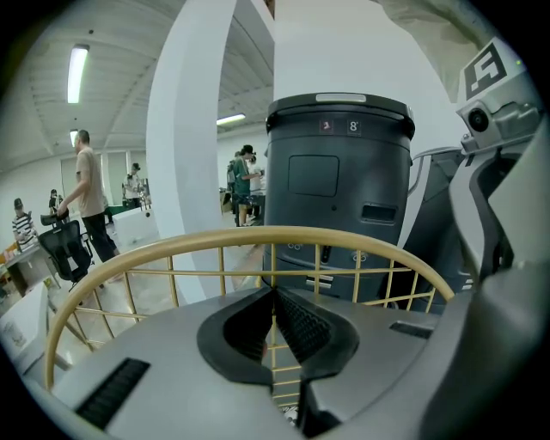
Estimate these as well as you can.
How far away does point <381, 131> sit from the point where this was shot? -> I'd estimate 319 mm.
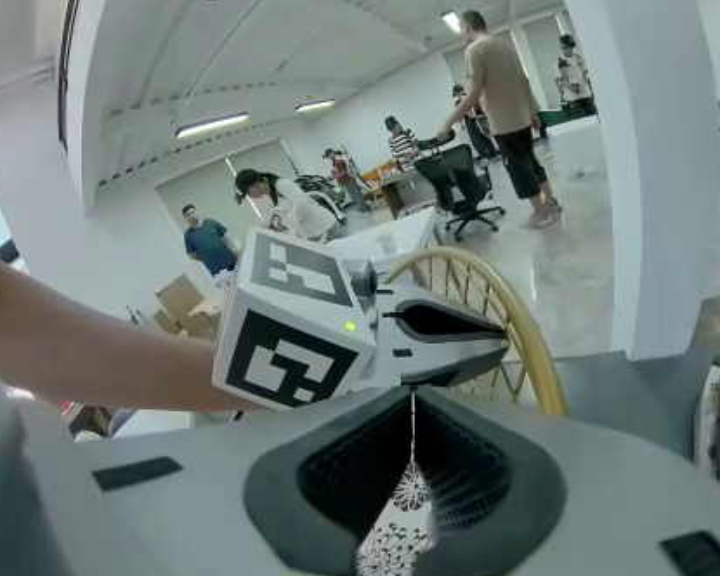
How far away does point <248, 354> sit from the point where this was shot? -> I'd estimate 127 mm.
